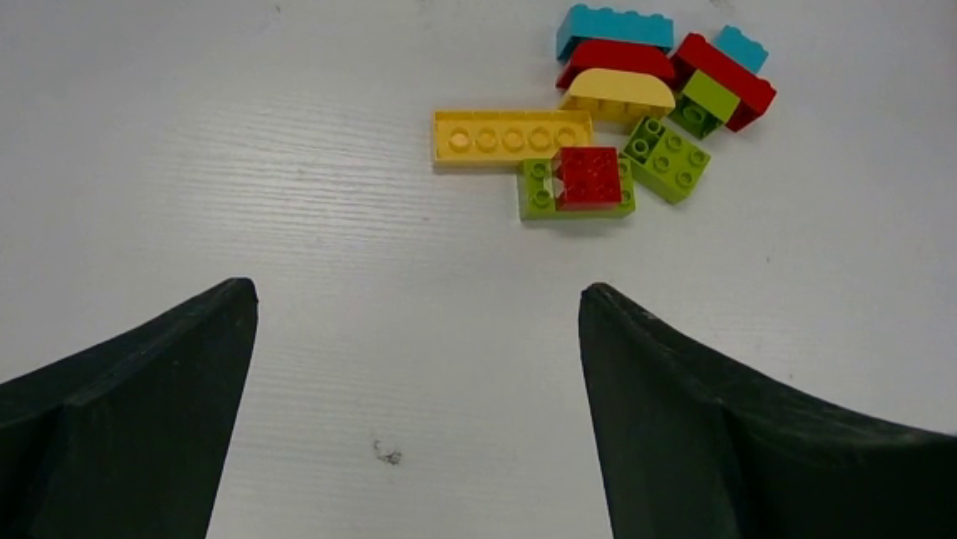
### Give the lateral move that would center the gripper on the small red brick. Use mm. Roughly is fine.
86 to the right

### Range to the small red brick (mm)? Roughly is fine. Number only.
347

### Do I correct left or right to get aligned with the long yellow plate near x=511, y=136?
right

### Along the viewing direction, how far away is the long yellow plate (mm)? Roughly is fine. Number only.
378

